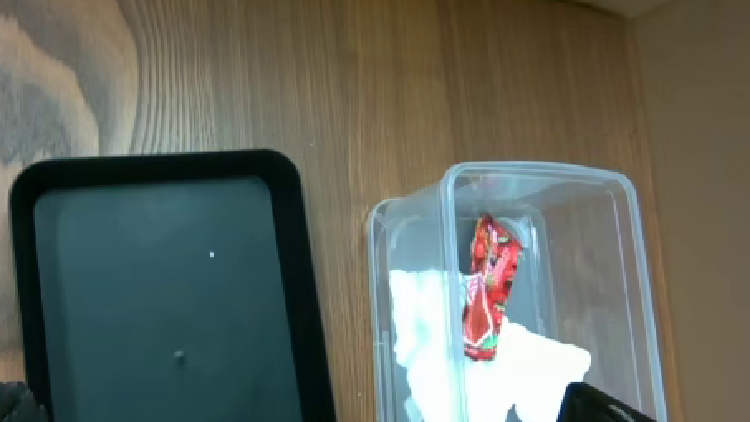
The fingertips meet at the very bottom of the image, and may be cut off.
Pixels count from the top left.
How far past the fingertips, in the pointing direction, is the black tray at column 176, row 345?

Looks like 8.9in.

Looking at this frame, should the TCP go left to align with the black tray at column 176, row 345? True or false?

True

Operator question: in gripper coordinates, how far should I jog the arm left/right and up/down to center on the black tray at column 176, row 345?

It's 3.4in left and 6.7in down.

